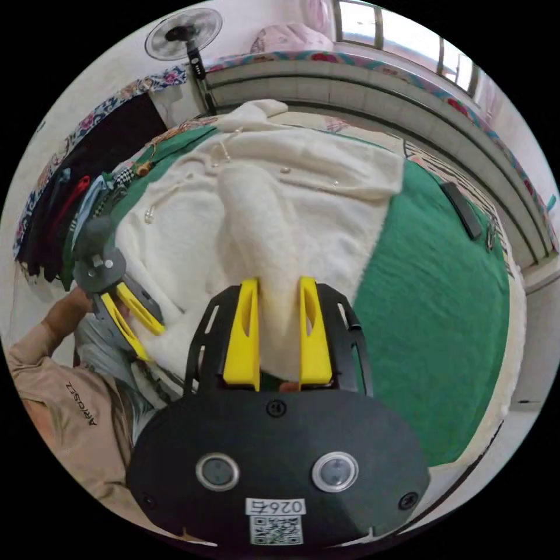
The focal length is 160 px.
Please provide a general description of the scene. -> A fluffy white garment lies on a green cloth spread over a bed-like surface, with a black gripper with yellow fingers in the foreground. A person in a light brown top is on the left beside a second gripper with yellow fingers. A fan, other folded or piled clothing and a bright window are visible in the background.
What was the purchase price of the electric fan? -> The photo cannot show that.
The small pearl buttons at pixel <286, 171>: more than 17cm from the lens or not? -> yes
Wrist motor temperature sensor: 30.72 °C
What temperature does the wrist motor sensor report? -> The wrist motor sensor reports a temperature of 30.72 °C.
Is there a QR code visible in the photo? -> Yes, a QR code is visible in the photo.
